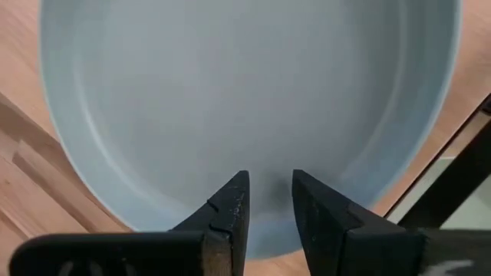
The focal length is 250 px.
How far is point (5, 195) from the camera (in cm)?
40.8
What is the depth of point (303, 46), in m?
0.11
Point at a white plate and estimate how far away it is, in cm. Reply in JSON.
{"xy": [203, 89], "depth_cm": 13.0}
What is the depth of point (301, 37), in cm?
11.2
